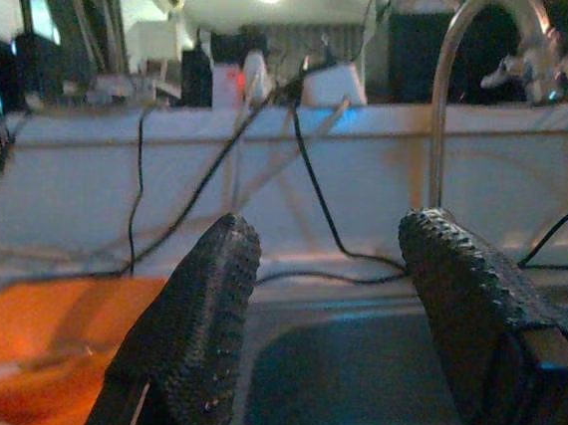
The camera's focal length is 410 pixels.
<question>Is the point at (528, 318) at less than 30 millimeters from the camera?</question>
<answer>no</answer>
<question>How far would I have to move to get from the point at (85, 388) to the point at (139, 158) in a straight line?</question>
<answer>Roughly 273 millimeters.</answer>
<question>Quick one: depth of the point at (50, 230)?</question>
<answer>I'd say 509 millimeters.</answer>
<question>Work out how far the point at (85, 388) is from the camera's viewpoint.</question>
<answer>It's roughly 296 millimeters from the lens.</answer>
